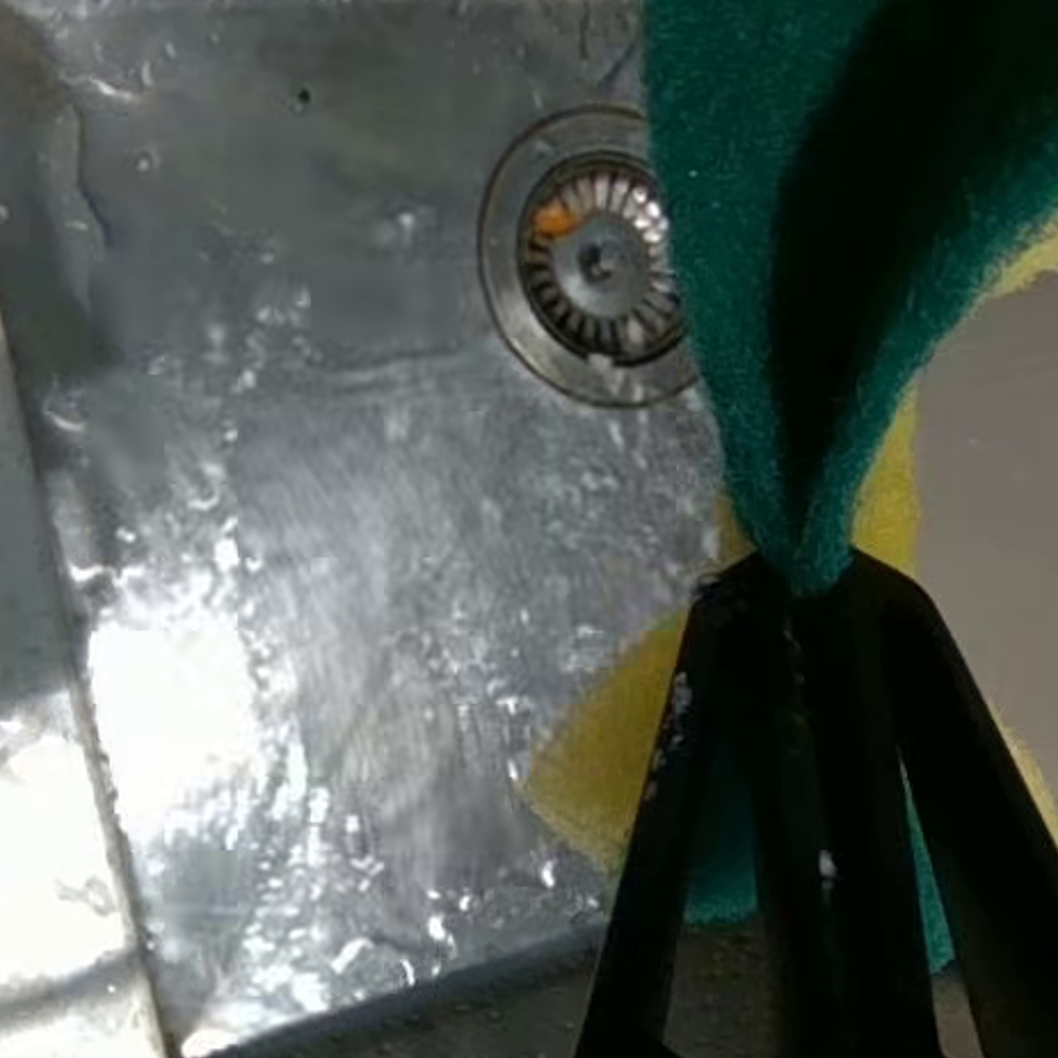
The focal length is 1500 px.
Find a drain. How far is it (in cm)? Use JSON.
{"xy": [579, 275], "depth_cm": 60.3}
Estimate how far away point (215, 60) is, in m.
0.52
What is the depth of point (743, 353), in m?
0.12
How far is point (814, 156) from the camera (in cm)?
12.1
